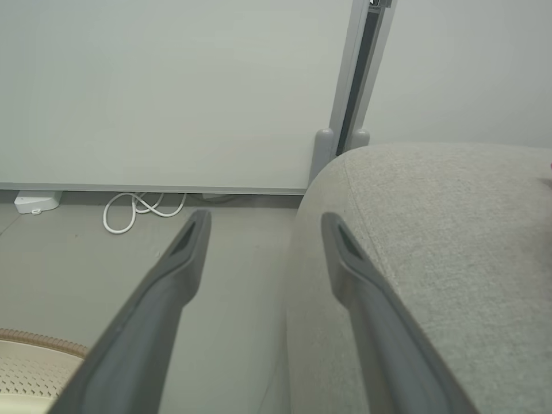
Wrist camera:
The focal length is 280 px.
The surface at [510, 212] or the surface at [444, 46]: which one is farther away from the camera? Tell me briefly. Looks like the surface at [444, 46].
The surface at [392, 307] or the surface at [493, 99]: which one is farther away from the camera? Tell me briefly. Looks like the surface at [493, 99].
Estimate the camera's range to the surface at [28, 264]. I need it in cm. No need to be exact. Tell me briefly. Around 57 cm.
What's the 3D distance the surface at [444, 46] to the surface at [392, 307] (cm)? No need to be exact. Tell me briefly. Straight line: 63 cm.
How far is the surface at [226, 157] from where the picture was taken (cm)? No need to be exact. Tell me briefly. 65 cm.
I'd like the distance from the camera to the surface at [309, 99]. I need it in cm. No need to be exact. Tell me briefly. Somewhere near 58 cm.
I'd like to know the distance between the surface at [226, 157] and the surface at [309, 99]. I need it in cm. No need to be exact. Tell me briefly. About 22 cm apart.
